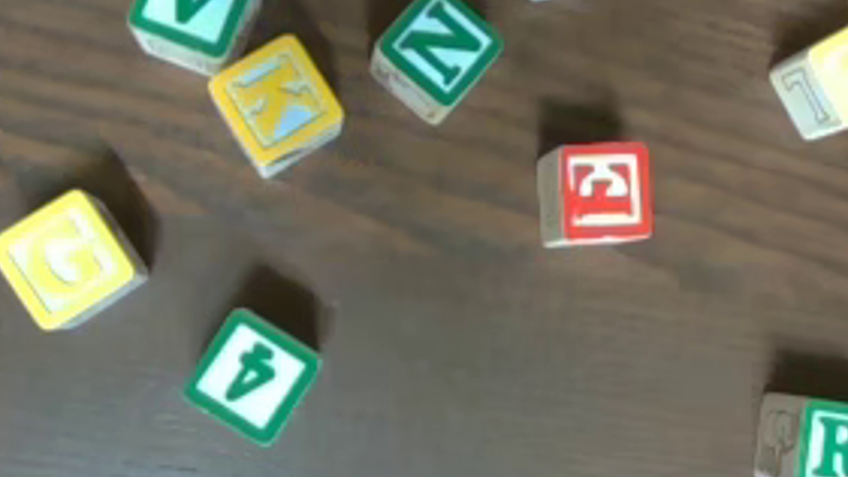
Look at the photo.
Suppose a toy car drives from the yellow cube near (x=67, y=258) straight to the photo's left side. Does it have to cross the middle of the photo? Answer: No.
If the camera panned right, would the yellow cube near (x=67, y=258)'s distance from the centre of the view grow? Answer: Yes.
